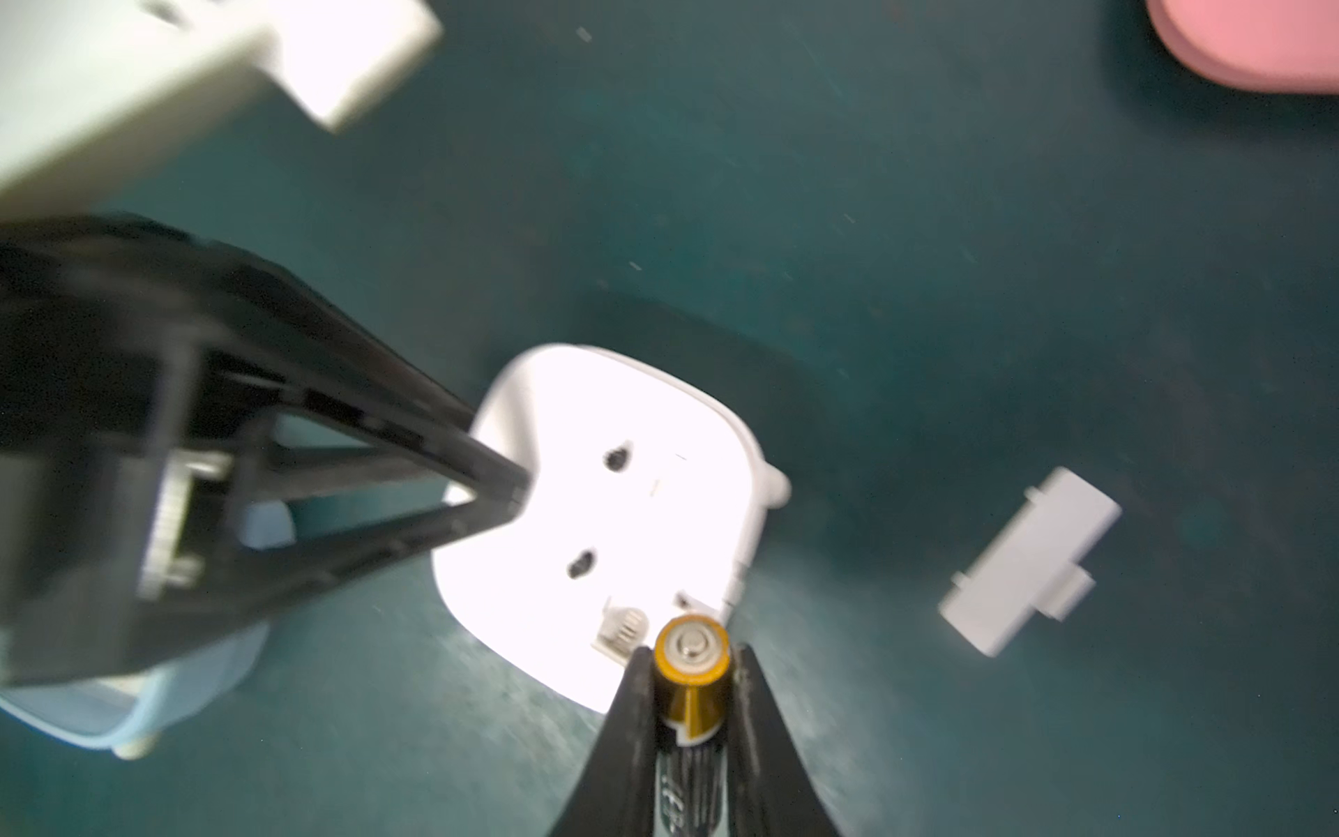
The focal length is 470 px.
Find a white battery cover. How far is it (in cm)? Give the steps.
Pixel: (1030, 557)
Endpoints: (971, 644), (1099, 490)
Size in the image = √((1099 − 971)² + (644 − 490)²) = 200 px
True size ≈ 6.0 cm
Depth = focal length × true size ÷ size in the image = 470 × 6.0 ÷ 200 = 14.1 cm
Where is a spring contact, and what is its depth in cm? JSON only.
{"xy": [623, 626], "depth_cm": 13.5}
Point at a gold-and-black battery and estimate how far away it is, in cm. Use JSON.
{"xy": [692, 670], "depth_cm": 7.5}
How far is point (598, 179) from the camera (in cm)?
19.2
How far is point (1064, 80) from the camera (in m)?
0.162
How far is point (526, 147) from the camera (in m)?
0.200
